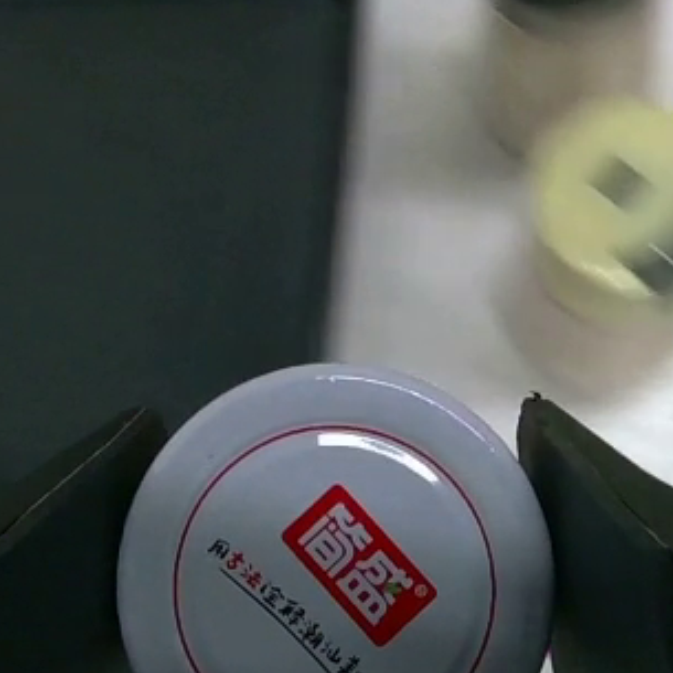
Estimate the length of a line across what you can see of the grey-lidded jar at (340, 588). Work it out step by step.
True span ≈ 5.9 cm
Opposite edges: (118, 588), (552, 588)
Apparent span = 552 - 118 = 434 px
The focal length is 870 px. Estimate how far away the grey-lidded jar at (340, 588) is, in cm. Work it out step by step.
Distance = focal length · true span / apparent span = 870 · 5.9 / 434 = 11.8 cm
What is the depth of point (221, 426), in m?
0.125
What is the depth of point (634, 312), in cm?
20.3
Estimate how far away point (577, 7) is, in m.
0.222
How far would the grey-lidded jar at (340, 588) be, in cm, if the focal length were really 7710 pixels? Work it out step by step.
Distance = focal length · true span / apparent span = 7710 · 5.9 / 434 = 104.8 cm
